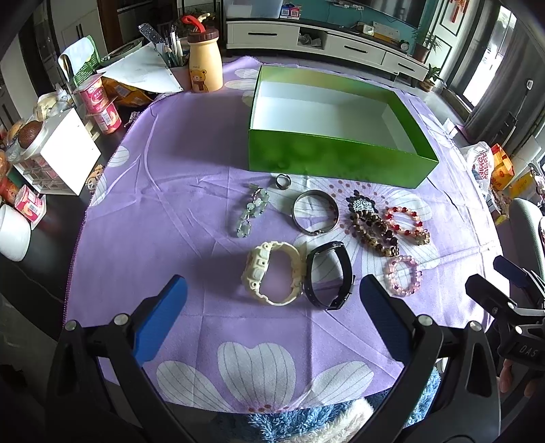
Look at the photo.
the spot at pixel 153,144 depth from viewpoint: 294 millimeters
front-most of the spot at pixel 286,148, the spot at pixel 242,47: The spot at pixel 286,148
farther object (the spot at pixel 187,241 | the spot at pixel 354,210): The spot at pixel 354,210
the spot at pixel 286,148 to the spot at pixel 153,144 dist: 226 millimeters
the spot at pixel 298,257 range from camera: 210 millimeters
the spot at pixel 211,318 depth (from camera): 190 millimeters
